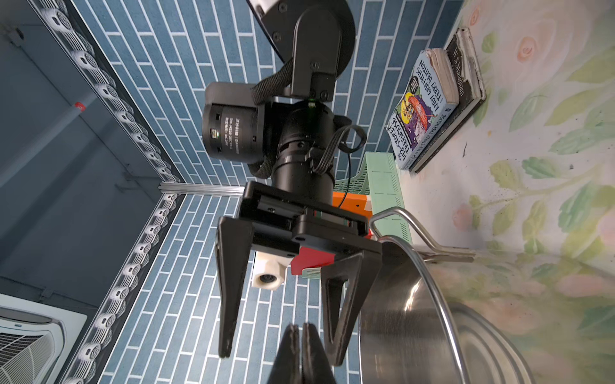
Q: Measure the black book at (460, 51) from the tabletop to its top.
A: About 2.4 cm.
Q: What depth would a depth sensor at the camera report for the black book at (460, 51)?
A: About 36.4 cm.
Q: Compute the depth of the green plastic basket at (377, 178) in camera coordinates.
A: About 64.4 cm.
